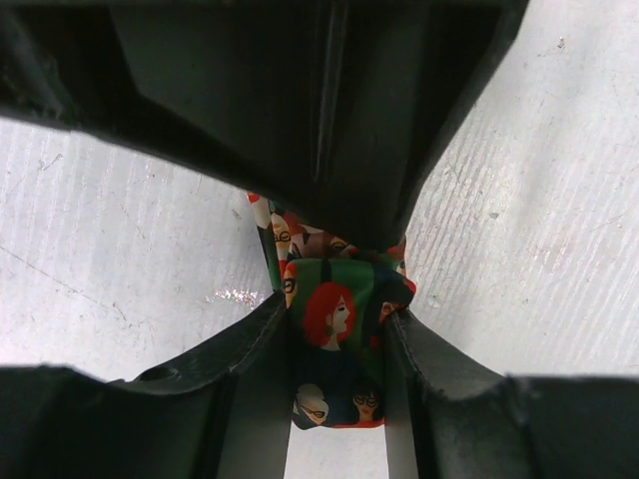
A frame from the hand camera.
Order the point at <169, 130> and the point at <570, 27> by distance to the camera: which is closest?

the point at <169, 130>

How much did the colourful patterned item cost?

Can't tell from the photo

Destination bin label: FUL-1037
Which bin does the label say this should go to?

FUL-1037

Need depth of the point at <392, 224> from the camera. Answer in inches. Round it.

roughly 4 inches

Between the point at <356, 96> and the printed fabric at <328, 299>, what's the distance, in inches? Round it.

roughly 2 inches

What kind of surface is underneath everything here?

A pale, scuffed, scratched surface

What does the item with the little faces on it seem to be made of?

It seems to be made of soft, printed cloth.

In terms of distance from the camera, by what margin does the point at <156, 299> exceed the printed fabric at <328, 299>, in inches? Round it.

roughly 2 inches

